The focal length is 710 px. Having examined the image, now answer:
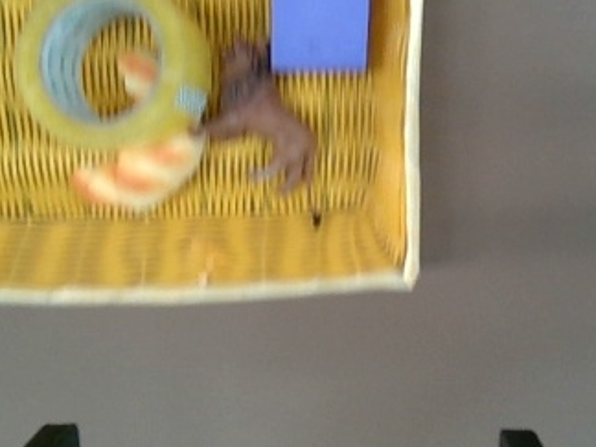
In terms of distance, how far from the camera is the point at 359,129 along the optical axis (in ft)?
1.675

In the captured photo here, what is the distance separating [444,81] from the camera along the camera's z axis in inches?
19.74

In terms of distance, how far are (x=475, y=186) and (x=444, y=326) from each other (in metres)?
0.120

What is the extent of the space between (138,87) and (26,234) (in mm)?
149

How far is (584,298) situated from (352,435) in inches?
8.81

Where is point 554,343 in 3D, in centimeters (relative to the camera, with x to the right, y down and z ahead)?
(20.9, 9.7, 57.3)

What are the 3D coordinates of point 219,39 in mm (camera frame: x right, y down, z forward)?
(-54, -129, 496)

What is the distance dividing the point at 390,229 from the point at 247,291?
0.353 feet

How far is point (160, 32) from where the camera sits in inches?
17.01

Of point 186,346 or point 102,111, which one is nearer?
point 102,111

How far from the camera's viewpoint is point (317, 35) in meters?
0.433

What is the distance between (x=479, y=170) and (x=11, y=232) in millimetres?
351

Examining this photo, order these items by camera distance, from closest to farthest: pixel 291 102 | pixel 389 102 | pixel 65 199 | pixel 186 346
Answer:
pixel 389 102 → pixel 291 102 → pixel 65 199 → pixel 186 346

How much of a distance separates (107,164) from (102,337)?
15.5 cm

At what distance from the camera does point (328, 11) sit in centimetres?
42.7

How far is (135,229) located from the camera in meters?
0.538

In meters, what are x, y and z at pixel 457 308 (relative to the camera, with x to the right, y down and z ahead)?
(0.127, 0.067, 0.565)

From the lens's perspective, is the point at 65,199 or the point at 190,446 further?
the point at 190,446

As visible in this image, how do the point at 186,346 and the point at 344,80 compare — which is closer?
the point at 344,80

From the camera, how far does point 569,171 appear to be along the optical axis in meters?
0.521

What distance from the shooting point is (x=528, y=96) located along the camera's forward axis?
0.502 m

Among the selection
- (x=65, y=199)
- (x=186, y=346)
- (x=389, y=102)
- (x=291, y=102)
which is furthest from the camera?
(x=186, y=346)

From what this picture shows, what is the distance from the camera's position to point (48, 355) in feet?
1.953
